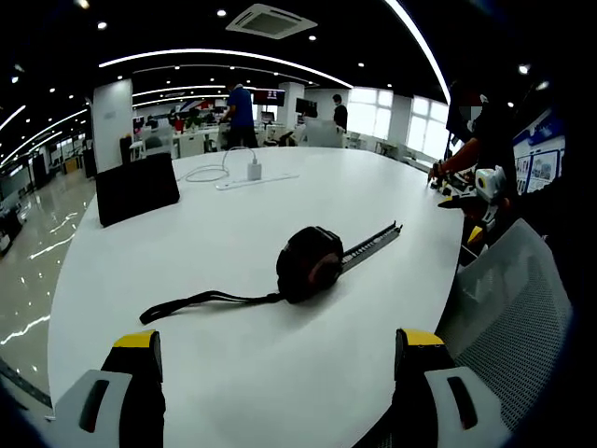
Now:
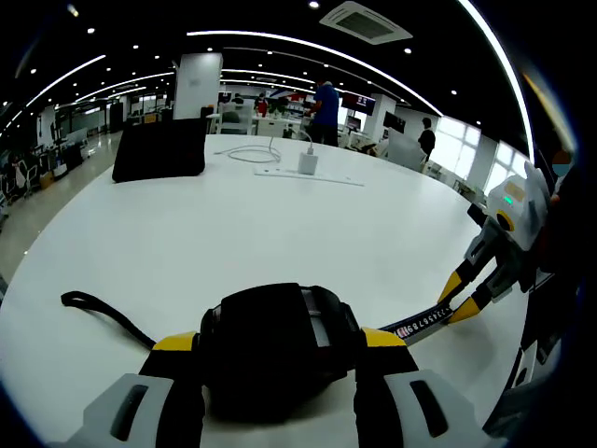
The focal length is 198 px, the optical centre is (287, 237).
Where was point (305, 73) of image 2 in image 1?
[212, 79]
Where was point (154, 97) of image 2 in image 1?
[70, 140]
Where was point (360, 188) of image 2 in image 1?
[299, 178]
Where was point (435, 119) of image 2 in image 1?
[345, 92]
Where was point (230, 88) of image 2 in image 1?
[142, 111]
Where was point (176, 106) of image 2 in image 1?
[96, 144]
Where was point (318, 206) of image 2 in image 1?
[279, 200]
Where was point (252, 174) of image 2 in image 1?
[216, 190]
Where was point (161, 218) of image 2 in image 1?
[180, 239]
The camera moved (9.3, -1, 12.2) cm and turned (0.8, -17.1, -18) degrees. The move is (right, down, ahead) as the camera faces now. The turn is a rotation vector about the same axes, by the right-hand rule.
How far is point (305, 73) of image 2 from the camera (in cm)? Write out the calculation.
Match in image 1: (212, 79)
Lens distortion: too large to triangulate
Estimated depth ~ 455.5 cm
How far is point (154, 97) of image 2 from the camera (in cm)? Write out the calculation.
Match in image 1: (70, 140)
Lens distortion: too large to triangulate
Estimated depth ~ 364.1 cm
